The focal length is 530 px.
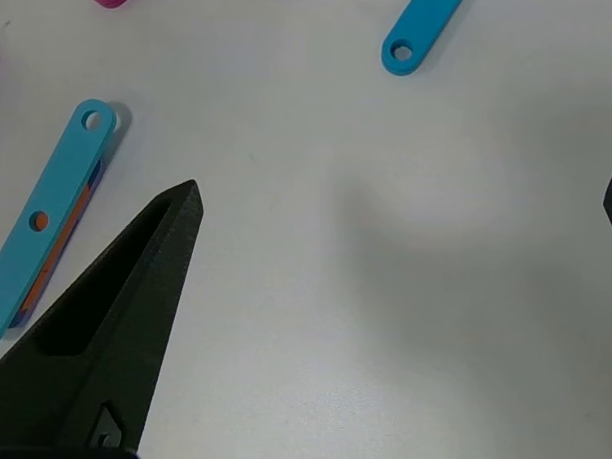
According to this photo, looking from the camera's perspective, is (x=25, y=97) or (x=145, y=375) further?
(x=25, y=97)

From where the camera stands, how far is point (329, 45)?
23.8 centimetres

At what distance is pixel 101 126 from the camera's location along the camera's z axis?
24.5 centimetres

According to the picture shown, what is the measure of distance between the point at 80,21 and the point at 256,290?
16.2 centimetres

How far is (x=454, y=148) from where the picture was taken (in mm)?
218

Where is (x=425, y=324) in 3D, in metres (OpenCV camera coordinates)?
(0.048, 0.038, 0.210)

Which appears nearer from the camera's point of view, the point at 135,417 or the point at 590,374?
the point at 135,417

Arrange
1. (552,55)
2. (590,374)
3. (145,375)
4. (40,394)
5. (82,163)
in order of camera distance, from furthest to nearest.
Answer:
1. (82,163)
2. (552,55)
3. (590,374)
4. (145,375)
5. (40,394)

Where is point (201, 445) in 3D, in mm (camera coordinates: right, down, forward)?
(-42, 89, 225)

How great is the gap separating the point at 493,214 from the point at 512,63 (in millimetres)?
67

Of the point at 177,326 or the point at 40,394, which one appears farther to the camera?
the point at 177,326

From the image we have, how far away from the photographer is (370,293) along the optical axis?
217 millimetres

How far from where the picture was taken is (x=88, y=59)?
0.872 ft

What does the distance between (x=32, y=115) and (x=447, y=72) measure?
19.7 centimetres

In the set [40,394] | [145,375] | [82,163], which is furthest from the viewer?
[82,163]

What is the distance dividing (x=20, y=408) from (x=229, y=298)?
159 millimetres

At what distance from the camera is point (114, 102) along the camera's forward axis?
25.9 cm

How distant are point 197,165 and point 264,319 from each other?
7.6 cm

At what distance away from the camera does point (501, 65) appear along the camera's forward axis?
219 millimetres

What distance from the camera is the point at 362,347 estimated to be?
0.215 meters

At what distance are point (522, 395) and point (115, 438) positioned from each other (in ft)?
0.532

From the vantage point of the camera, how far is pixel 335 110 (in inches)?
9.17

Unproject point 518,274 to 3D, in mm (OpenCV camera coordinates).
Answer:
(85, 18, 204)
